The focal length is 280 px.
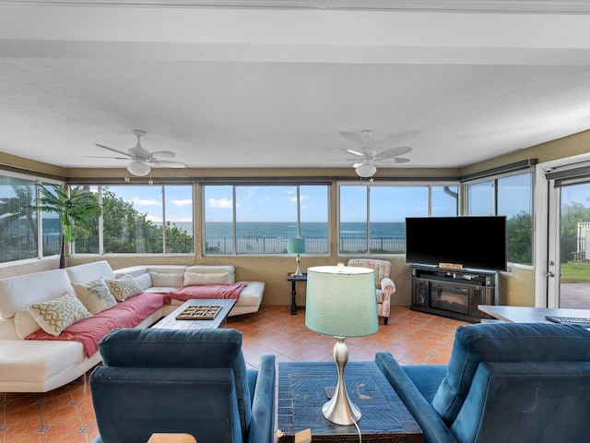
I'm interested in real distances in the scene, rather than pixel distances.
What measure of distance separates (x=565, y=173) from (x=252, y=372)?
4254 millimetres

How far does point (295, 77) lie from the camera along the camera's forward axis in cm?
204

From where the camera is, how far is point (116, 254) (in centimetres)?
539

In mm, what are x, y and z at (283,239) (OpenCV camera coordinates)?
(-227, 354, 5453)

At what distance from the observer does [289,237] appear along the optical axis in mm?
5324

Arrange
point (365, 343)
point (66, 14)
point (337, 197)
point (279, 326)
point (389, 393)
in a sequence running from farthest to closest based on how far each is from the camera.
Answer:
1. point (337, 197)
2. point (279, 326)
3. point (365, 343)
4. point (389, 393)
5. point (66, 14)

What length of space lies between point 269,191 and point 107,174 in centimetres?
311

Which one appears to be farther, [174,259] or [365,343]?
[174,259]

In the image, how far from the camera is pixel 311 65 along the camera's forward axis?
188 centimetres

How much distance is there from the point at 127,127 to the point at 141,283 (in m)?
2.60

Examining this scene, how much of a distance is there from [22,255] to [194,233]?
273 centimetres

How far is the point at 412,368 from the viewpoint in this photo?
2.07 metres

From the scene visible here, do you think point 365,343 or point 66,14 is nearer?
point 66,14

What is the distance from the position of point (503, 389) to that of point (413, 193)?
4662 millimetres

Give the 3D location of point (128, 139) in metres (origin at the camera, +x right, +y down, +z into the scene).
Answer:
(-2.09, -1.03, 3.48)

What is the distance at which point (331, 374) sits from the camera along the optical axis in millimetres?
1698

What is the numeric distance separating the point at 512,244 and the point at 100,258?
23.6 ft

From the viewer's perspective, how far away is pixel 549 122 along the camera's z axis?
2879 mm

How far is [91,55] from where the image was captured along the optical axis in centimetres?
133

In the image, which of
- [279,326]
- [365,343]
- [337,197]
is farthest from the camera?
[337,197]

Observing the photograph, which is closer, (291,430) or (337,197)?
(291,430)

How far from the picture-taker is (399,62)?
4.41 feet

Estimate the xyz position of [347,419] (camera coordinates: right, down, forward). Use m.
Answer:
(0.24, 0.91, 1.28)
